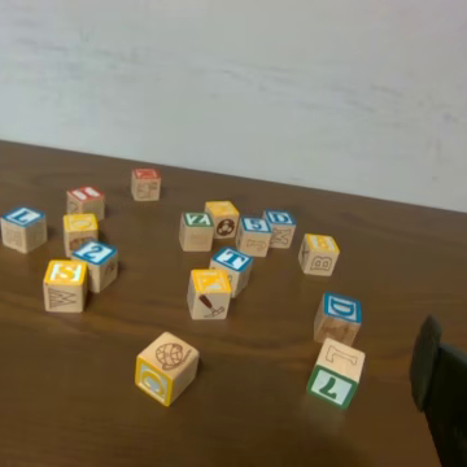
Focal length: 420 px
What is the remaining forward travel for the fingers to reach the skewed yellow cube @ [167, 358]? Reply in plain English.
Answer: The approach-axis offset between the TCP and the skewed yellow cube @ [167, 358] is 0.141 metres.
Looking at the image, how far left or right of the fingertips is the skewed yellow cube @ [167, 358]? Reply in plain English.
Answer: Compared with the fingertips, the skewed yellow cube @ [167, 358] sits off to the side by 0.021 metres to the left.
